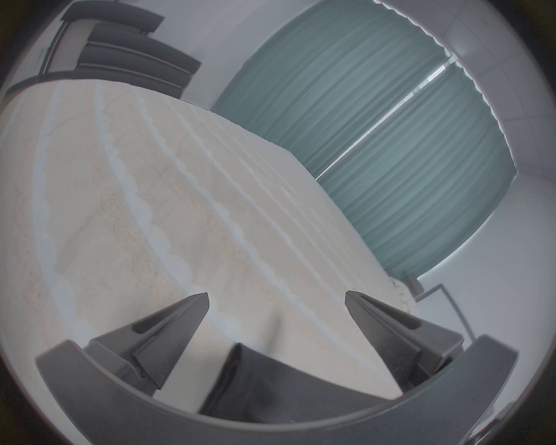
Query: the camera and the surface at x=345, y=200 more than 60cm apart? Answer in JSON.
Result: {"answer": true}
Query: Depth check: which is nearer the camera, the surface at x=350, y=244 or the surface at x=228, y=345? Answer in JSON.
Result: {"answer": "surface at x=228, y=345"}
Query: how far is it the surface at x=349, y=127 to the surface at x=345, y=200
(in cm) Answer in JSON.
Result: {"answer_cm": 71.6}
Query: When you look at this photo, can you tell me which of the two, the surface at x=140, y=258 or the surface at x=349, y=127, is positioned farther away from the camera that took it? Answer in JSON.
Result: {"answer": "surface at x=349, y=127"}
